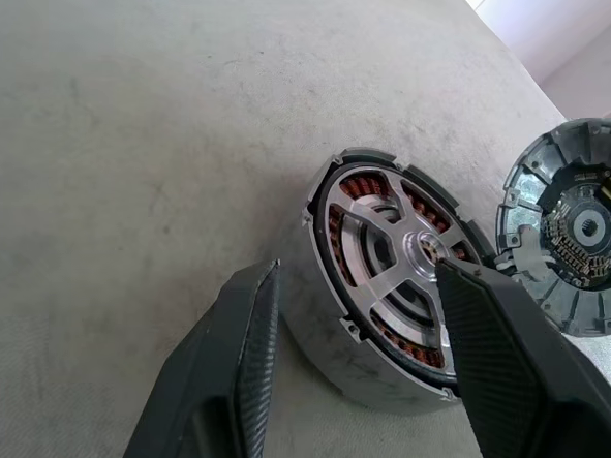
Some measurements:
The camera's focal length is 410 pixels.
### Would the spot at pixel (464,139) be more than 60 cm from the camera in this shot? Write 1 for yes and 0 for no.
0

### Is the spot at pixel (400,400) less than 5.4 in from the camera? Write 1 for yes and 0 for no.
1

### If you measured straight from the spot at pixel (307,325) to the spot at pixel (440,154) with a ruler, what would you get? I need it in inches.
6.3

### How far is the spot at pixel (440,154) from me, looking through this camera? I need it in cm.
22.4

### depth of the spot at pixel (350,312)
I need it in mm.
92

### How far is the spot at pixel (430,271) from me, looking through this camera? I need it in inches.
4.5

